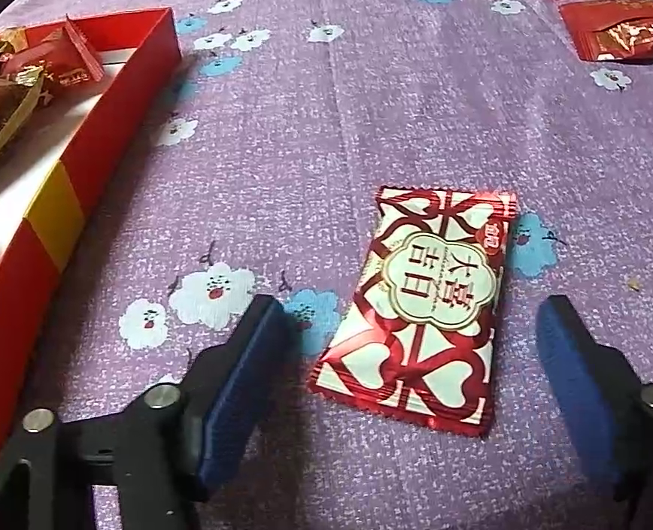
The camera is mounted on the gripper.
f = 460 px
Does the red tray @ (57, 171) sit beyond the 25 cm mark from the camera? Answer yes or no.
no

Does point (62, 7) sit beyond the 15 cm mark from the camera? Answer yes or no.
yes

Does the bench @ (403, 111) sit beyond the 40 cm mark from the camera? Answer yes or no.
no

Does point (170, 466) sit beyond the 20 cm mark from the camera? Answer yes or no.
no

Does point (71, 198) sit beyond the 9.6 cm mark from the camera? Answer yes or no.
yes

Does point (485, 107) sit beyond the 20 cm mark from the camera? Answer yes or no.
no

